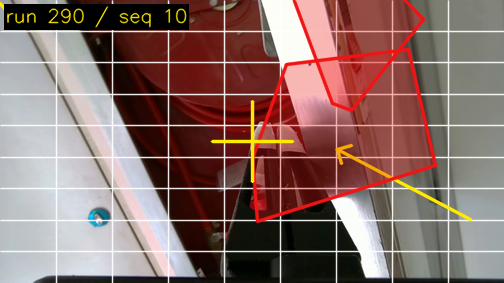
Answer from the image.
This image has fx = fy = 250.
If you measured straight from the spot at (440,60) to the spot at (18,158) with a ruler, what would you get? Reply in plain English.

95.5 cm

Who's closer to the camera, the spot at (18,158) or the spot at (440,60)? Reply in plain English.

The spot at (440,60) is in front.

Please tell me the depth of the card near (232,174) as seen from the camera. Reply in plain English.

The card near (232,174) sits about 58.6 cm away.

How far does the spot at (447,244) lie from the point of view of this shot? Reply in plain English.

Maybe 65.0 cm.

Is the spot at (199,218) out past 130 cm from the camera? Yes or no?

no

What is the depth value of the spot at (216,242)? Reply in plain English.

58.7 cm.

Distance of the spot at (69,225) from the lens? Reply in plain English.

Around 64.4 cm.

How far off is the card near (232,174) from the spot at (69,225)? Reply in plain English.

Around 45.0 cm.

